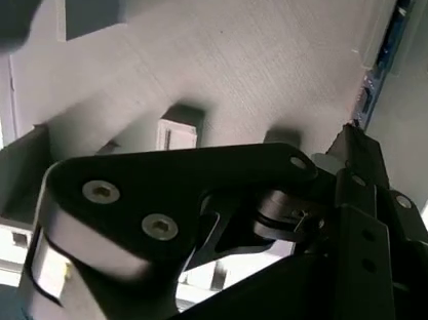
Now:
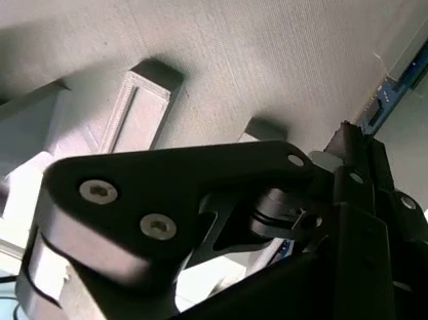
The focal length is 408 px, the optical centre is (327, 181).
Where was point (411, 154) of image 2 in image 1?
[411, 126]
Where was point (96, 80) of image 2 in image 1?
[138, 133]
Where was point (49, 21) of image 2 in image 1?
[93, 96]
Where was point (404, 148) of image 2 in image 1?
[404, 122]
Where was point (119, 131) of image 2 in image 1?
hidden
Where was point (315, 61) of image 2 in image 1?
[305, 69]
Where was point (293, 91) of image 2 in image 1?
[294, 100]
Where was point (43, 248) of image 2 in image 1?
on the gripper
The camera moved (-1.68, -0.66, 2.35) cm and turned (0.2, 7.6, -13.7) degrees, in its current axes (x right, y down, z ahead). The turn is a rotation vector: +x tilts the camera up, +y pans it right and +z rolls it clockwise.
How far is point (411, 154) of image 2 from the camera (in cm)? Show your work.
Same point in image 1: (411, 126)
Lens distortion: small
Corrected for the turn = (411, 126) rotated by (-0.2, -7.6, 13.7) degrees = (366, 143)
Shift in x = 366 - 411 = -45 px
Pixels from centre = 366 - 327 = 39 px
Depth = (focal length · move right - pixels from centre · move ahead) / shift = (408 · (-1.68) - 39 · 2.35) / (-45) = (-685.44 - 91.65) / (-45) = -777.09 / (-45) = 17.3 cm
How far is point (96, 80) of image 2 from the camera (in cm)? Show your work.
Same point in image 1: (138, 133)
Lens distortion: small
Corrected for the turn = (138, 133) rotated by (-0.2, -7.6, 13.7) degrees = (87, 78)
Shift in x = 87 - 96 = -9 px, too small to triangulate
Estimated depth ≈ 16.0 cm
